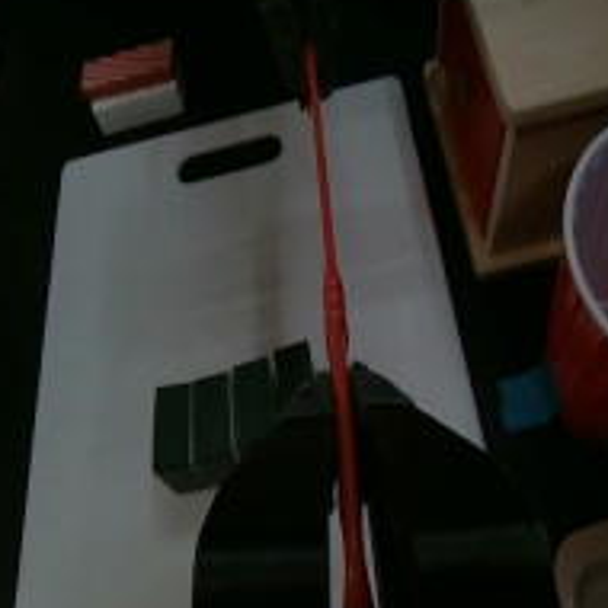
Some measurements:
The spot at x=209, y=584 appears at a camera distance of 7 cm.
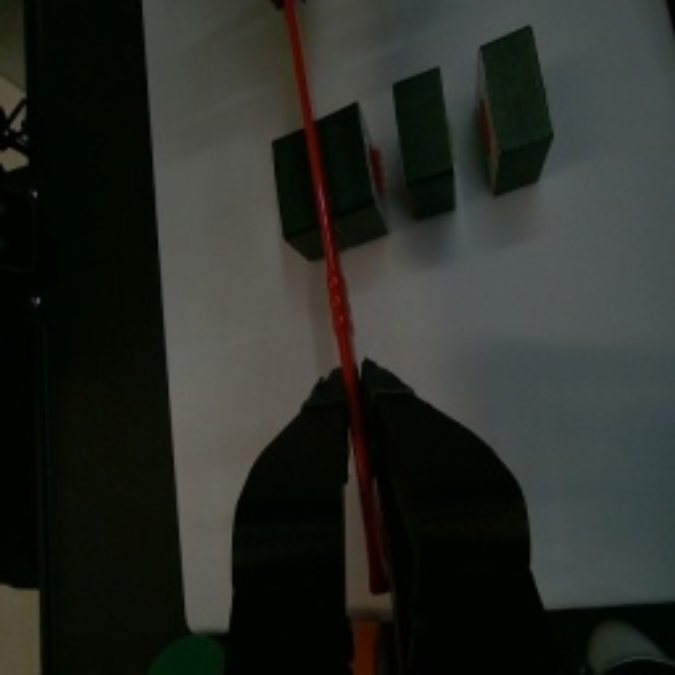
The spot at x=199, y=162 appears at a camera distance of 25 cm.
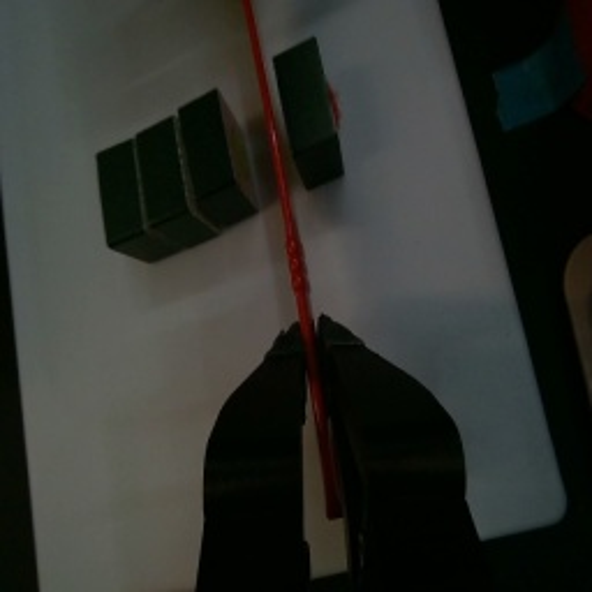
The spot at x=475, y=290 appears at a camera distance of 17 cm.
